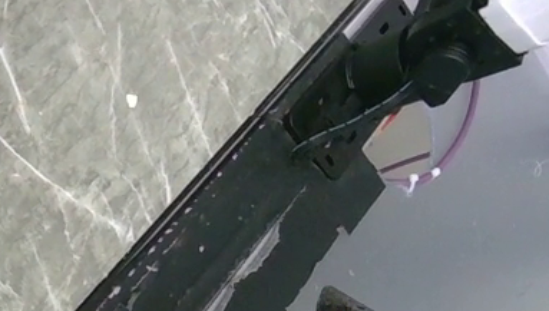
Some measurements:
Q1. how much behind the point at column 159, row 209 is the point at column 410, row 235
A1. about 6.1 in

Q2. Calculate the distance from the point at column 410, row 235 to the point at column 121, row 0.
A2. about 12.9 in

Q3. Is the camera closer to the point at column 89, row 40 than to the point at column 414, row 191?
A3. yes

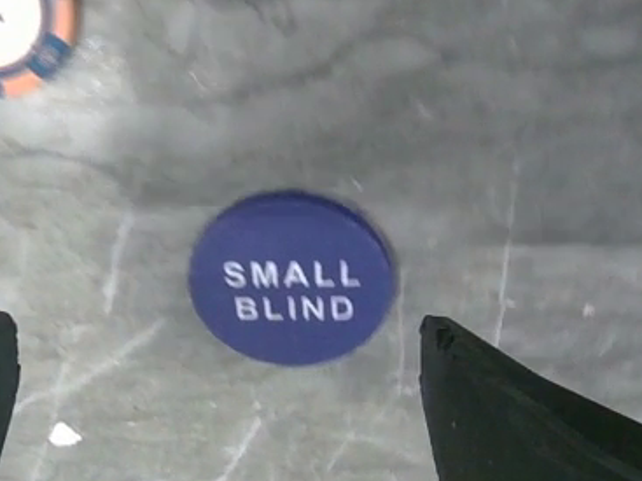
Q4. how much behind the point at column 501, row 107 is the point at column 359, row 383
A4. about 1.6 in

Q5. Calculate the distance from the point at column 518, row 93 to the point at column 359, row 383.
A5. about 3.3 in

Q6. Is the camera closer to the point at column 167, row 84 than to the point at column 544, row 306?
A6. yes

